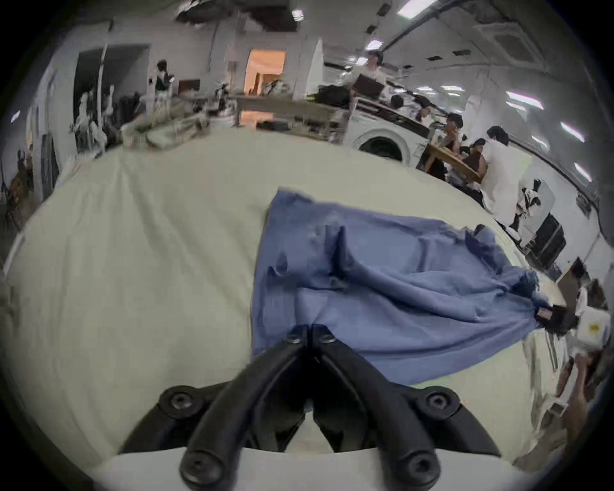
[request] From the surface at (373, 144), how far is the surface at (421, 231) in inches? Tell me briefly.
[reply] About 42.9 inches.
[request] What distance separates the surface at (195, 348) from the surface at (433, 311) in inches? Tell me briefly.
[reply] Somewhere around 9.3 inches.
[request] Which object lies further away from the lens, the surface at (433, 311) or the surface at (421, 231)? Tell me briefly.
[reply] The surface at (421, 231) is further away.
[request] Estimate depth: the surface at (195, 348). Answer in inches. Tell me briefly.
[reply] About 4.4 inches from the camera.
